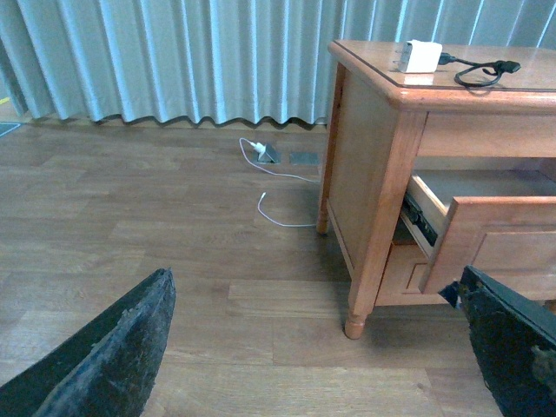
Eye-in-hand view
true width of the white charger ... 5 cm
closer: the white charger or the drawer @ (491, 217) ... the drawer
